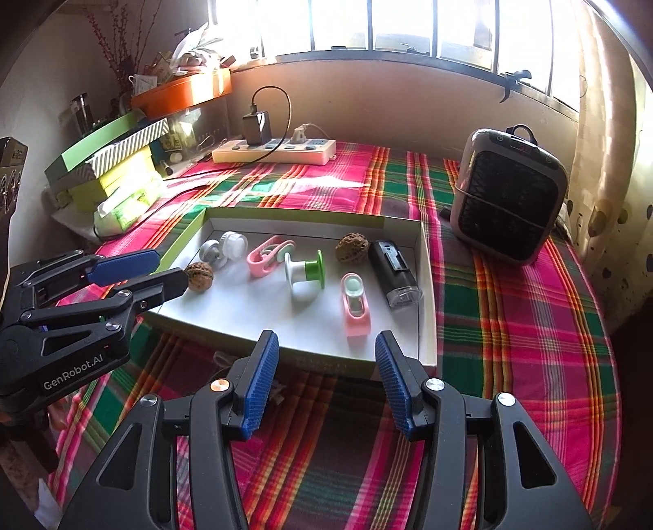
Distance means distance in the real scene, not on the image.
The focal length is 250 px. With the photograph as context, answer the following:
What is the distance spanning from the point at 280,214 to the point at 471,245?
0.694 ft

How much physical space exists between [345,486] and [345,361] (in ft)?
0.276

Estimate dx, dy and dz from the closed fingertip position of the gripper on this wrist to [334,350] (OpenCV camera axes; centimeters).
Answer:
(0.6, 2.0, 4.9)

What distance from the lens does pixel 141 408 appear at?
54 mm

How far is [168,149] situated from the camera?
51.9cm

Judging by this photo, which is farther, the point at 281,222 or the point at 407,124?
the point at 407,124

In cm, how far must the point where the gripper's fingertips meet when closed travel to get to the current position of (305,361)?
3.5

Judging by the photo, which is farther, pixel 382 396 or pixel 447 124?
pixel 447 124

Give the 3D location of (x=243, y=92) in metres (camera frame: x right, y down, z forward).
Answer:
(-0.215, -0.480, 0.513)

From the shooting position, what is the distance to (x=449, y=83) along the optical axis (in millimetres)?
359

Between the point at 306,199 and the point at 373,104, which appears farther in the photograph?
the point at 373,104

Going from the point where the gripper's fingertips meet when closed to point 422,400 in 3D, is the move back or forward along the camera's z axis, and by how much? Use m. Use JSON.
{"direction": "back", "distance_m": 0.058}

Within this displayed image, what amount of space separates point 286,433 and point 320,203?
0.861ft

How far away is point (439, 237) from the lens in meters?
0.262

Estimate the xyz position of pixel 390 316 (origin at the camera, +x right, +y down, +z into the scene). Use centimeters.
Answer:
(5.3, 3.4, 19.6)

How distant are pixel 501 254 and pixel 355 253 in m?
0.162

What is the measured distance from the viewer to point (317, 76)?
0.450 metres

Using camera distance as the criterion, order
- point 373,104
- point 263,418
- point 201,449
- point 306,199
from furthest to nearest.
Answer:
point 373,104 → point 306,199 → point 263,418 → point 201,449

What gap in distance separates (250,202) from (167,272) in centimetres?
22.1

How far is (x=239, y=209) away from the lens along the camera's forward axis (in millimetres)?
255

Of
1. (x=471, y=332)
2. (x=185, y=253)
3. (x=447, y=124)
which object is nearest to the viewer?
(x=471, y=332)

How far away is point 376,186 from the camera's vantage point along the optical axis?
13.65 inches

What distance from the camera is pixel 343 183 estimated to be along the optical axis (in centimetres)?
35.2

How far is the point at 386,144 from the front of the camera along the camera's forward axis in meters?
0.510

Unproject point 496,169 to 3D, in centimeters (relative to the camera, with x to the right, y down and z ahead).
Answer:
(15.9, -9.7, 17.8)

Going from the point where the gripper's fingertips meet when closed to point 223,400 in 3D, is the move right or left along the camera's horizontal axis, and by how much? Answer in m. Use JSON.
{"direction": "left", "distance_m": 0.033}

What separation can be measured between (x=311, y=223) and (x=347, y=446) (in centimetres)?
20.2
